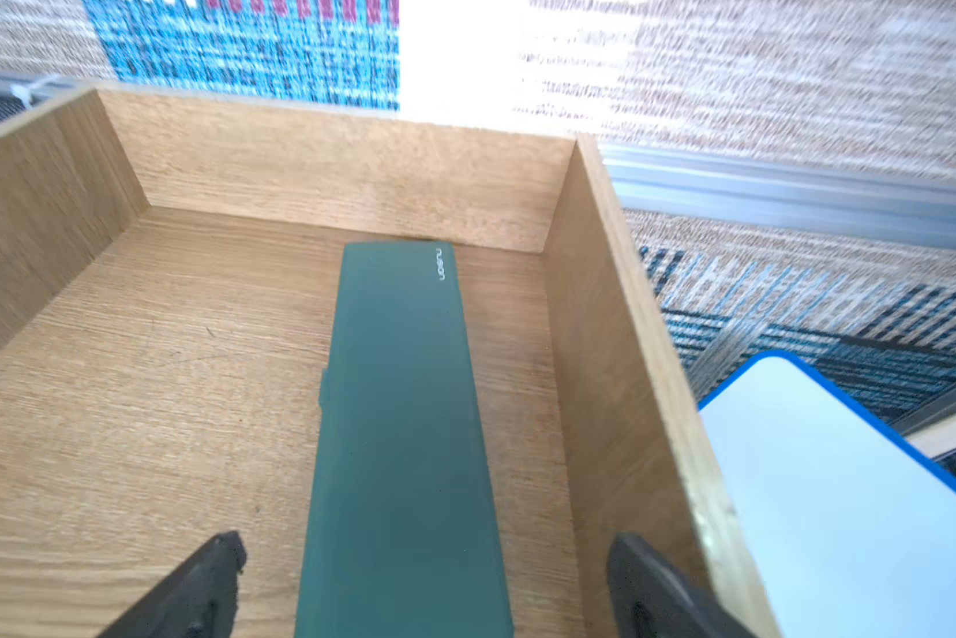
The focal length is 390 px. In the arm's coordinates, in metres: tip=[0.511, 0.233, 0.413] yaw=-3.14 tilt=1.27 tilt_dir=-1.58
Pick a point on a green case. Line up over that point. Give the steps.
Green case: at (402, 601)
Going straight down, the gripper lands at: (419, 609)
Error right in the image ≈ -0.006 m
Error up in the image ≈ 0.001 m
Image right, in the arm's axes = (cos(yaw), sin(yaw)) = (cos(-3.14), sin(-3.14)) = (-1.000, -0.002)
Image up, in the arm's axes = (-sin(yaw), cos(yaw)) = (0.002, -1.000)
Move = error right × image right + error up × image up = -0.006 × (-1.000, -0.002) + 0.001 × (0.002, -1.000) = (0.006, -0.001) m
Target = tip + move = (0.511, 0.233) + (0.006, -0.001) = (0.517, 0.232) m
Length of the move = √(0.006² + (-0.001)²) = 0.006 m
Lined up before moving (within 0.02 m)? 0.006 < 0.02, so yes
